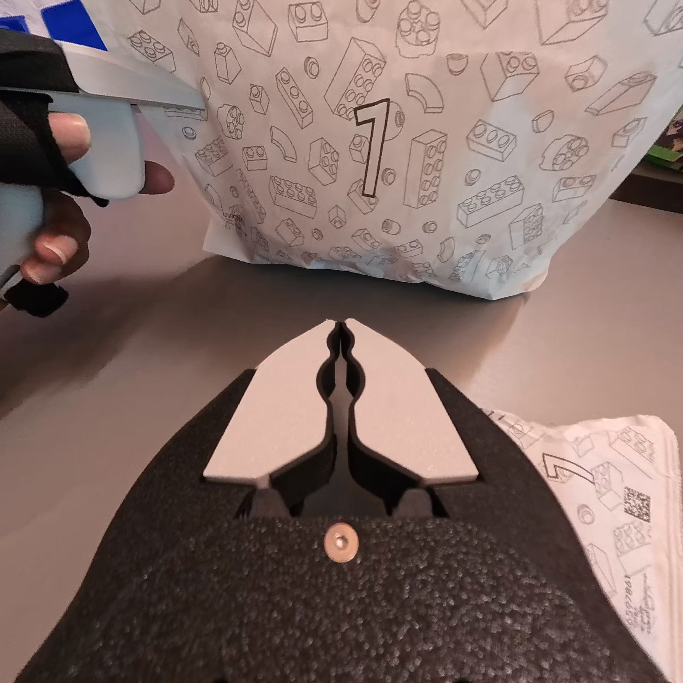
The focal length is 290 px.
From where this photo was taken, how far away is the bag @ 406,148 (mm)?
116mm.
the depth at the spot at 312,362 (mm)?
98mm.
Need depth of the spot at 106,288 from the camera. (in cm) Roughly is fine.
23cm.
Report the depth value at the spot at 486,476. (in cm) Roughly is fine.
6cm.
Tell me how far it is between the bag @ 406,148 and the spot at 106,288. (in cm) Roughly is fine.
24cm.
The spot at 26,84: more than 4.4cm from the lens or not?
Yep.
